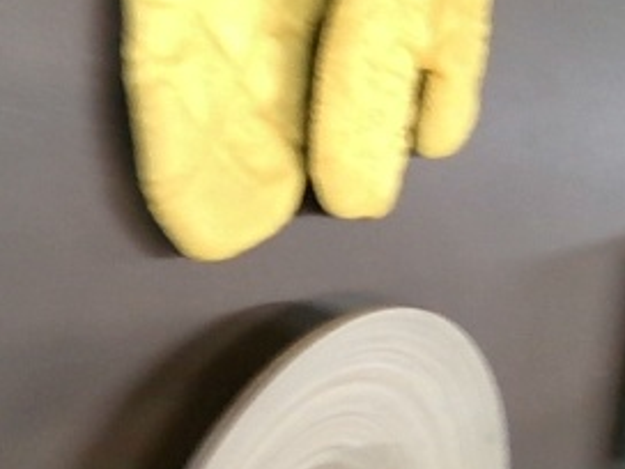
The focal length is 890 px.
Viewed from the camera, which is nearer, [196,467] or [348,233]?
[196,467]

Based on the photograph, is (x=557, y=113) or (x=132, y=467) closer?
(x=132, y=467)

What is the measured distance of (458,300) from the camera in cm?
54.6

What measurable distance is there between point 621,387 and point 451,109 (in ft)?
1.458

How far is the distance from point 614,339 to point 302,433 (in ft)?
1.557

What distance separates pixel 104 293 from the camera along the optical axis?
0.330 m

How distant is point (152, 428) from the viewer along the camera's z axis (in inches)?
14.09

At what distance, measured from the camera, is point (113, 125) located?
0.325 meters

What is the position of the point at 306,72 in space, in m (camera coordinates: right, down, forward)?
(-0.003, -0.067, 0.379)

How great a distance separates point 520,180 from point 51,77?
365 millimetres

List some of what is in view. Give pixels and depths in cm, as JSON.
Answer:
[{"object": "plate", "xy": [423, 401], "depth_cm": 44.3}]

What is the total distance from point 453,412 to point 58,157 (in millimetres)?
256

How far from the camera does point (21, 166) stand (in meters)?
0.295

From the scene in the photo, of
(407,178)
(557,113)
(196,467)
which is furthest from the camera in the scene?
(557,113)

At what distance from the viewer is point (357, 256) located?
0.457 meters

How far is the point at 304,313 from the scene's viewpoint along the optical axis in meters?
0.428

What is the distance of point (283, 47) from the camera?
1.201ft

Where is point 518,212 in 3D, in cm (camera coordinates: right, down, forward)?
(13.3, -1.3, 59.4)
